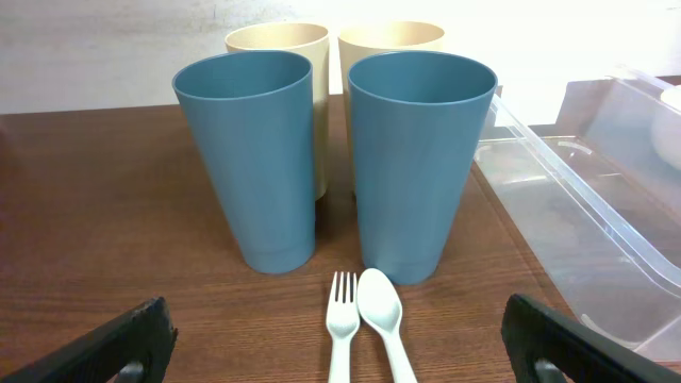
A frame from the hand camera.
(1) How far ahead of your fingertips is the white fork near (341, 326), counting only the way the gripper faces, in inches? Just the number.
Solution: 4.6
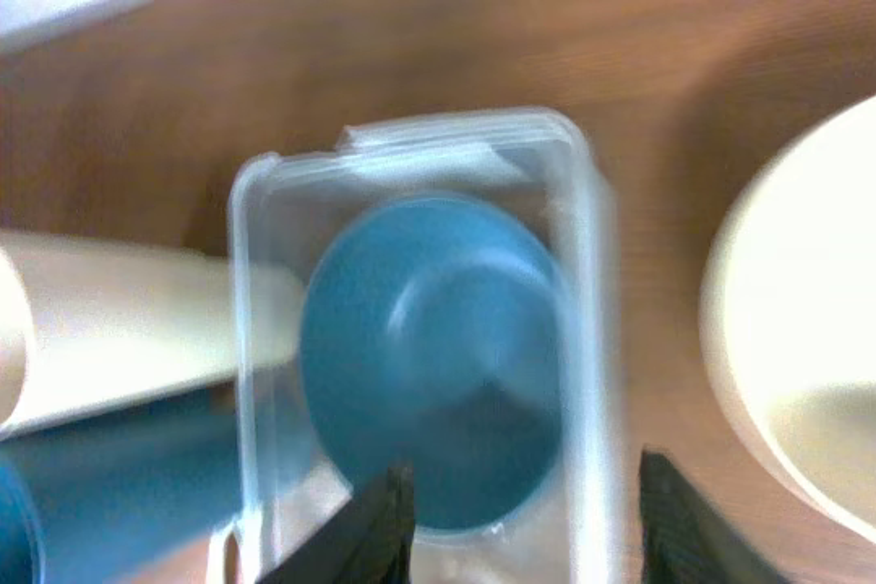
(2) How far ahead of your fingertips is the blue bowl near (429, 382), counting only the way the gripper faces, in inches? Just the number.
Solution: 7.2
